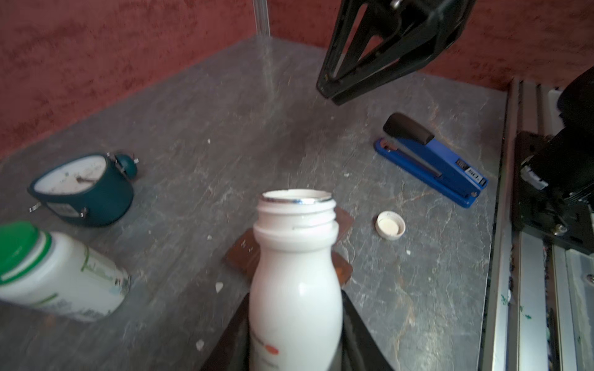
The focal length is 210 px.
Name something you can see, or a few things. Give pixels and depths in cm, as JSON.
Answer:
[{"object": "bottle", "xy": [295, 289], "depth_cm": 6.4}]

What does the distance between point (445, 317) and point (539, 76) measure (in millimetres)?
566

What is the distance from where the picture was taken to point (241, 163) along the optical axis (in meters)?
0.34

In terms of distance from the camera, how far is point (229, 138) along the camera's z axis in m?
0.38

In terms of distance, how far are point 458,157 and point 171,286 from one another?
0.38m

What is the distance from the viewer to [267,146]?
363mm

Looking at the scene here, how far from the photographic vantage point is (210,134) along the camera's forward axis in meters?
0.39

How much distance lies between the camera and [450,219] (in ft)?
0.87

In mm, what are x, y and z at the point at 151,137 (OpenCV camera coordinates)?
(-266, -81, 389)

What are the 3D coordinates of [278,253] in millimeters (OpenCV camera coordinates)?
(-5, 20, 65)

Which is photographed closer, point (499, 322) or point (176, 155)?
point (499, 322)

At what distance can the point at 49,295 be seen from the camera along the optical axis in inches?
6.32

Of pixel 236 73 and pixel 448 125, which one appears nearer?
pixel 448 125

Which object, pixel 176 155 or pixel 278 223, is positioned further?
pixel 176 155

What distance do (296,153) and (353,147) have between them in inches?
3.80

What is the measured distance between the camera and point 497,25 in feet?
1.44

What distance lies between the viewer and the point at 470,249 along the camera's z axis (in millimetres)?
243

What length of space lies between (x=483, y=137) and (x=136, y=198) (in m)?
0.56
